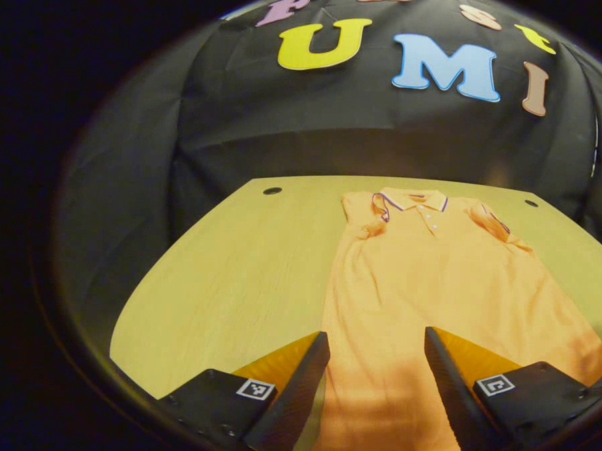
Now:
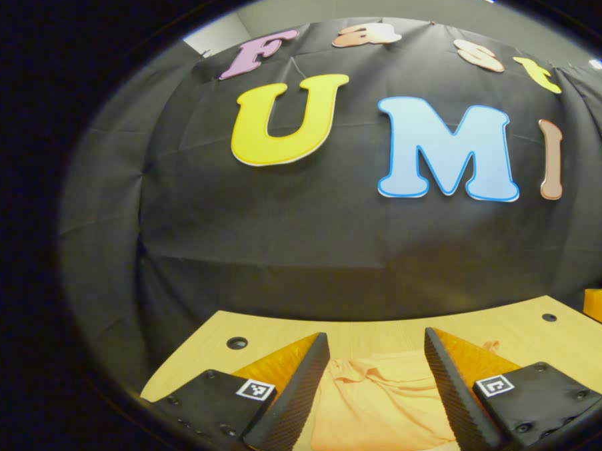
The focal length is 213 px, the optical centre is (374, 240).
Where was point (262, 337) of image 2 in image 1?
[295, 186]
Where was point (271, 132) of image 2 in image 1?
[311, 51]
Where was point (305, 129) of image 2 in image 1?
[339, 48]
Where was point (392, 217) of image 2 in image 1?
[401, 100]
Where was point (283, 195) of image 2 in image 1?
[320, 86]
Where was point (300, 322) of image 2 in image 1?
[323, 176]
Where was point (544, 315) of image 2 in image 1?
[526, 200]
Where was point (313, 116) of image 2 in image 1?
[345, 41]
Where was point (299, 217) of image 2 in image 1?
[332, 99]
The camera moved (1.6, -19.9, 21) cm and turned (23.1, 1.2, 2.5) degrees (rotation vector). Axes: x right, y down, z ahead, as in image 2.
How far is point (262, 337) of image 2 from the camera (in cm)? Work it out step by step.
In image 1: (295, 186)
Lens distortion: too large to triangulate
Depth: about 42.8 cm
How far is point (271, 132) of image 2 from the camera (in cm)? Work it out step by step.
In image 1: (311, 51)
Lens distortion: too large to triangulate
Depth: about 46.5 cm
